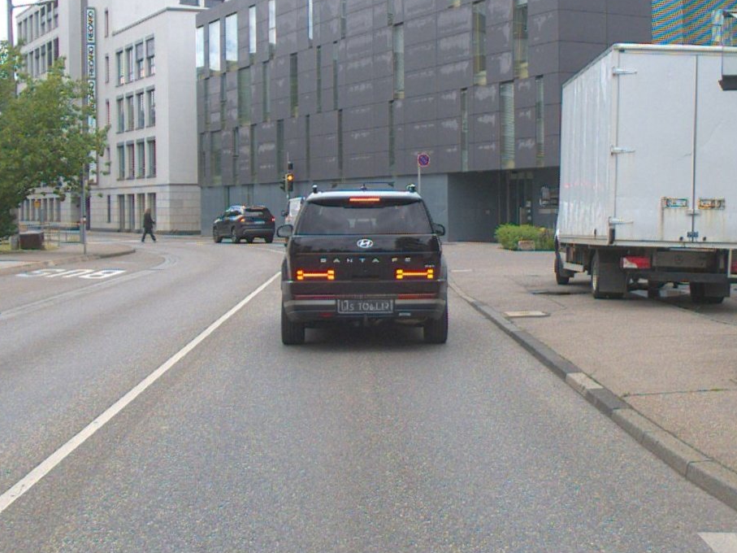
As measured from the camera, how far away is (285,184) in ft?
226

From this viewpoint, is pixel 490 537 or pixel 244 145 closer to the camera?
pixel 490 537

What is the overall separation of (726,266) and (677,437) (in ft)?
33.8

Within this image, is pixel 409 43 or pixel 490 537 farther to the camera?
pixel 409 43

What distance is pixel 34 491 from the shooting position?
24.2 ft

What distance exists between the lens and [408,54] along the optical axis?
187ft

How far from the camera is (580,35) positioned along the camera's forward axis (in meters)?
47.1

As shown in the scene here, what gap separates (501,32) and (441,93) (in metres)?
5.04

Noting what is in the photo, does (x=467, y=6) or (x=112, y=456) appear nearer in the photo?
(x=112, y=456)

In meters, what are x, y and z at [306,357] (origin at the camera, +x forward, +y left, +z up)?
(13.60, 0.64, -0.80)

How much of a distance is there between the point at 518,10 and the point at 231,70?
31.8 m

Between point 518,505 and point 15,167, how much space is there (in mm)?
37057

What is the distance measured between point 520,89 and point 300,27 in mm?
21664

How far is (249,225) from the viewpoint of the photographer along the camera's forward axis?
194 ft

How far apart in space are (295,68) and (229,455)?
6193 centimetres

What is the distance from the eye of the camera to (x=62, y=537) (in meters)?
6.29

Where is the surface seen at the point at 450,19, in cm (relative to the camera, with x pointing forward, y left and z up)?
(5370, -337, 1006)

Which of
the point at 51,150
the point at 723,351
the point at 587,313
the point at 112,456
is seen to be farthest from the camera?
the point at 51,150

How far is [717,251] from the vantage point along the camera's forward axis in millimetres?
18722

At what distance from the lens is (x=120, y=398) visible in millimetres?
10844

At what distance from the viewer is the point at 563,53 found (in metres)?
46.8

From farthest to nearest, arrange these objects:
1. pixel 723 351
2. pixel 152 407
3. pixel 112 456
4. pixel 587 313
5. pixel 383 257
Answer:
pixel 587 313 → pixel 383 257 → pixel 723 351 → pixel 152 407 → pixel 112 456

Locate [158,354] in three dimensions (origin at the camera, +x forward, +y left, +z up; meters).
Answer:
(14.02, 2.24, -0.80)
